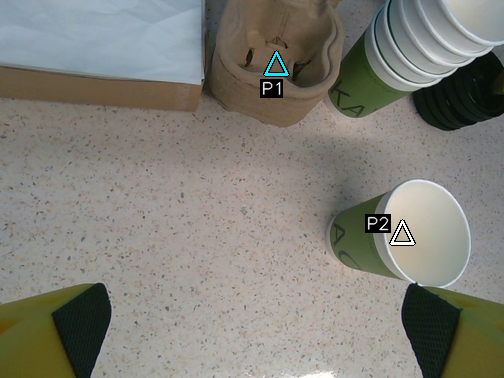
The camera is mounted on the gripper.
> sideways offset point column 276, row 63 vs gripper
Right: 1.7 centimetres.
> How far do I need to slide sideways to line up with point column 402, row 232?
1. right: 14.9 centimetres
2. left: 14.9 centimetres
1
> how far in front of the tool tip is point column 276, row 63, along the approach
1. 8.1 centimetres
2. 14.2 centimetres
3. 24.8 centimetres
3
